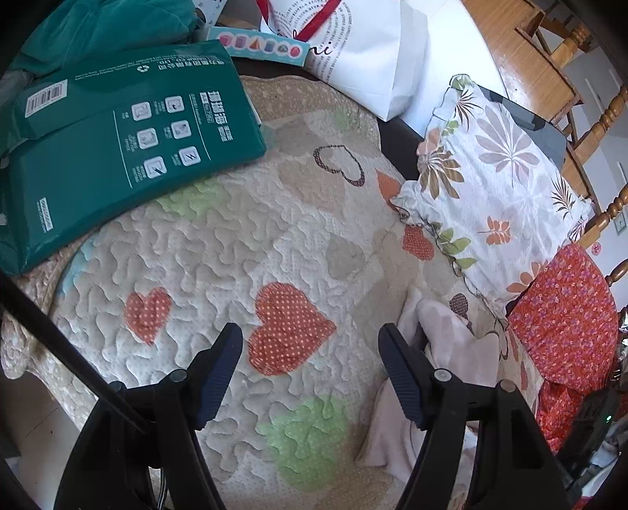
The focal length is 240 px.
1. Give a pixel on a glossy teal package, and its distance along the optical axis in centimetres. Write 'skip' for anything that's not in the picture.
[122, 145], 16 centimeters
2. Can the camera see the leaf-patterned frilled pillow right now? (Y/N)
Y
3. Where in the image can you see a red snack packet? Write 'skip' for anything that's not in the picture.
skip
